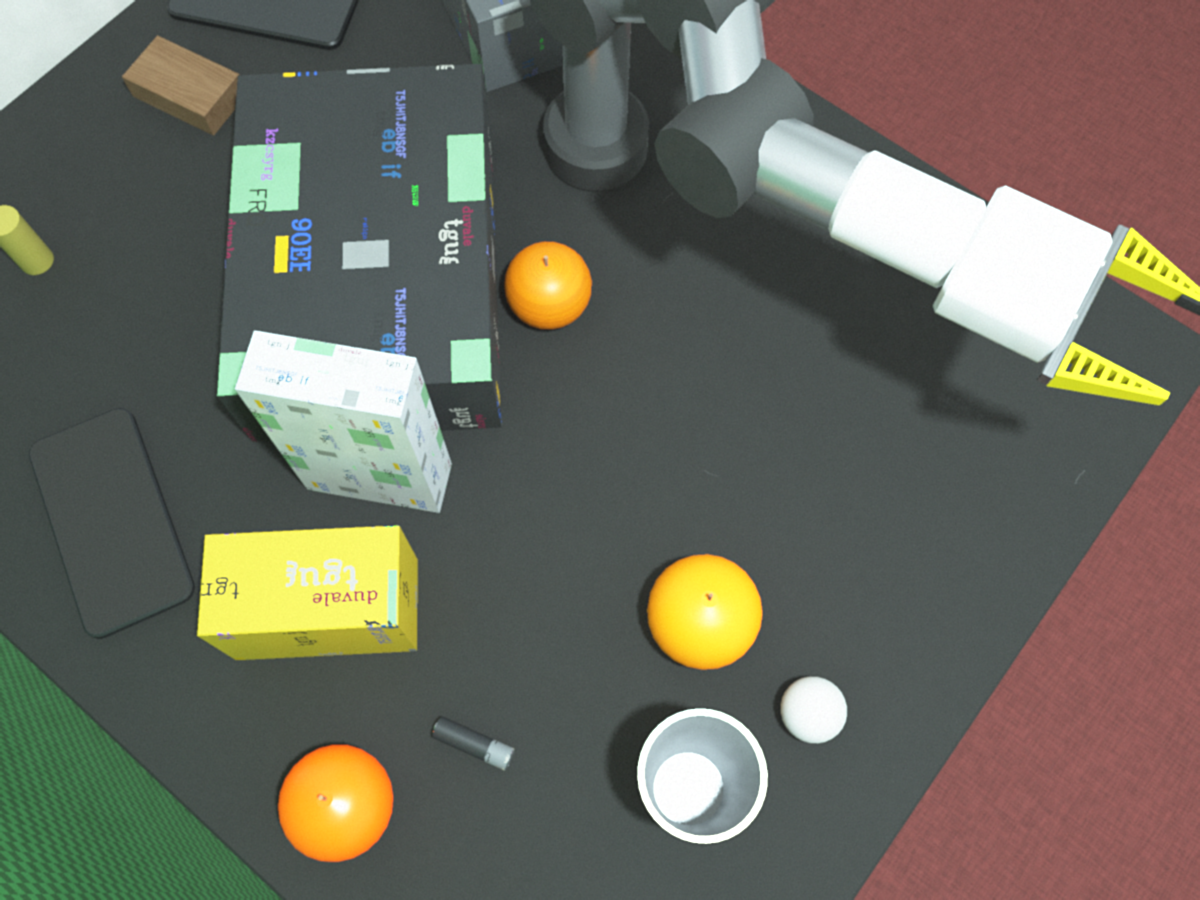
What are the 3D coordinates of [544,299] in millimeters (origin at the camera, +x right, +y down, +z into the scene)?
(-38, -102, 760)

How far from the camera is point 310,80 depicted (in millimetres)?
787

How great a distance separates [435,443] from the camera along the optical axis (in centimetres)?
70.3

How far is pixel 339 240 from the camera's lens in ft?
2.427

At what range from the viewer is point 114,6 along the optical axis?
1.028 m

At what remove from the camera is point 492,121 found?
2.858 ft

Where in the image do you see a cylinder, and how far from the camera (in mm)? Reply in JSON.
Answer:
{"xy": [23, 243], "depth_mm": 787}

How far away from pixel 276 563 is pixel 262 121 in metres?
0.317

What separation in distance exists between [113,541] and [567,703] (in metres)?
0.317

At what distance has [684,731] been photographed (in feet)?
2.106

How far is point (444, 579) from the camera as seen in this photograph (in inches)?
29.09

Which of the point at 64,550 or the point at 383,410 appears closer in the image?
the point at 383,410

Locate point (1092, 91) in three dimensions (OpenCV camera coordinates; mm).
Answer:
(819, -596, 1865)

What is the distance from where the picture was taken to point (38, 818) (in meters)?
0.830

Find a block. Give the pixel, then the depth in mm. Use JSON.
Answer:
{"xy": [183, 85], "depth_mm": 852}

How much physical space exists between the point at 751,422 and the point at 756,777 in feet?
0.858

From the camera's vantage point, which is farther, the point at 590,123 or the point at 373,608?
the point at 590,123

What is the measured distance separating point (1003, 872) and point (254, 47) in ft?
4.197

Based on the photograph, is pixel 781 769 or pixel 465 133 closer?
pixel 781 769
